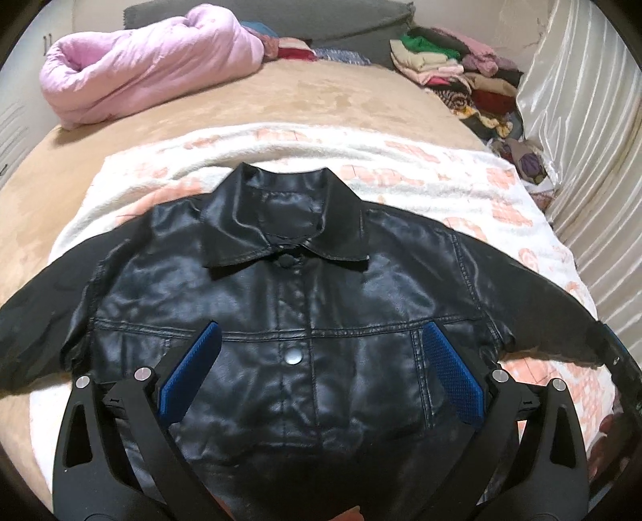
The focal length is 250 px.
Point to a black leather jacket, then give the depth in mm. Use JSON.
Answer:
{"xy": [304, 296], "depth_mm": 243}

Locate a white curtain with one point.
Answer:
(581, 100)

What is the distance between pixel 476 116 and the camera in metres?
1.156

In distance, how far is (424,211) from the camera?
366 mm

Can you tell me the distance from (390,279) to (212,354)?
20.8 centimetres

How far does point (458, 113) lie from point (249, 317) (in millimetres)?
1621

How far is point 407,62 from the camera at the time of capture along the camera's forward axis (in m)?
1.154

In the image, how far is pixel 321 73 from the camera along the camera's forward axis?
0.894 metres

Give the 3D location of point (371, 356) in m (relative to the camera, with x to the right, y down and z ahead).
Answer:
(0.050, 0.092, 0.216)

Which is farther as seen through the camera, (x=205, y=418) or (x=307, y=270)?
(x=307, y=270)

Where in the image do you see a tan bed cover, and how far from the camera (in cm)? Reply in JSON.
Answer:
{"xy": [304, 95], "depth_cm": 64.6}

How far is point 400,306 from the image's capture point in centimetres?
24.7

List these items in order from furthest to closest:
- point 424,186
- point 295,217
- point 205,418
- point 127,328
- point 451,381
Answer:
point 424,186, point 295,217, point 127,328, point 205,418, point 451,381

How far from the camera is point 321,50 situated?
120.2 centimetres

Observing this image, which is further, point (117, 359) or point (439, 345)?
point (117, 359)

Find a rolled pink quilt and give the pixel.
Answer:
(145, 60)

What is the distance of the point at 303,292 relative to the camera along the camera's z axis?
9.68 inches

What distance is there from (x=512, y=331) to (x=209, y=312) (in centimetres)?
33.5

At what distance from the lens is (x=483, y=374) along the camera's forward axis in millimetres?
66

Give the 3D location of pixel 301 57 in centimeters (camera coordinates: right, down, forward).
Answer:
(-9.5, -114.3, 107.0)

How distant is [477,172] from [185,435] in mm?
715
